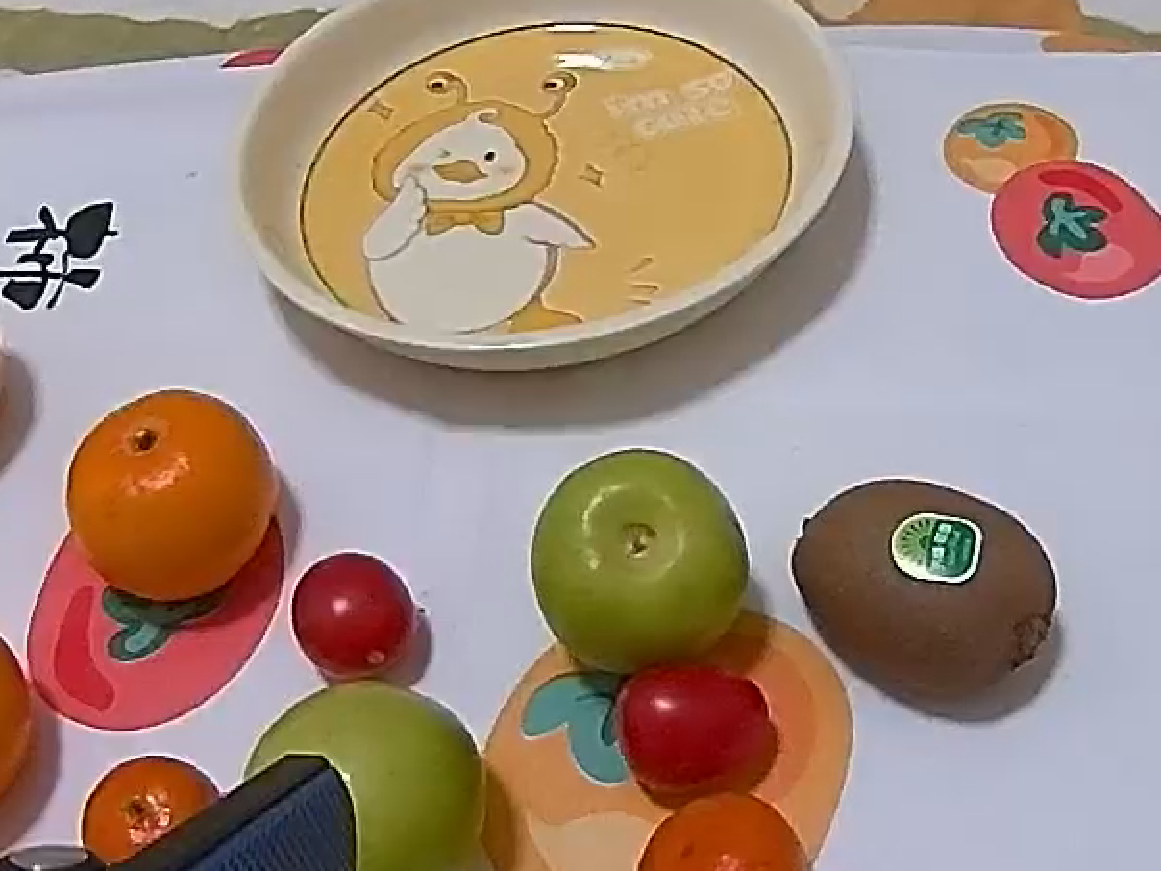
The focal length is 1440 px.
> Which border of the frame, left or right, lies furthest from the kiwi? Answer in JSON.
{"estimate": "left"}
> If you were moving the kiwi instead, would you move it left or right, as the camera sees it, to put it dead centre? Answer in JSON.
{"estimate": "left"}
